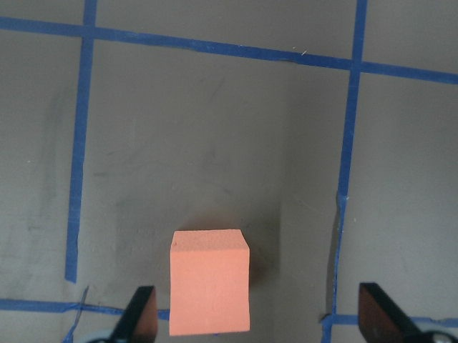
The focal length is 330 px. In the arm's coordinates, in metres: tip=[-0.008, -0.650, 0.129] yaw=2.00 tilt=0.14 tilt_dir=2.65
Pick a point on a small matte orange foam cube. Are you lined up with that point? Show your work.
Small matte orange foam cube: at (210, 283)
Going straight down, the gripper lands at: (235, 249)
Gap right in the image ≈ -0.020 m
Gap up in the image ≈ -0.024 m
Image right, in the arm's axes = (cos(yaw), sin(yaw)) = (cos(2.00), sin(2.00)) = (-0.416, 0.909)
Image up, in the arm's axes = (-sin(yaw), cos(yaw)) = (-0.909, -0.416)
Move = gap right × image right + gap up × image up = -0.020 × (-0.416, 0.909) + (-0.024) × (-0.909, -0.416) = (0.030, -0.008) m
New position = tip + move = (-0.008, -0.650) + (0.030, -0.008) = (0.022, -0.658) m
Length of the move = √(0.030² + (-0.008)²) = 0.031 m
Lined up (within 0.02 m)? 0.031 ≥ 0.02, so no
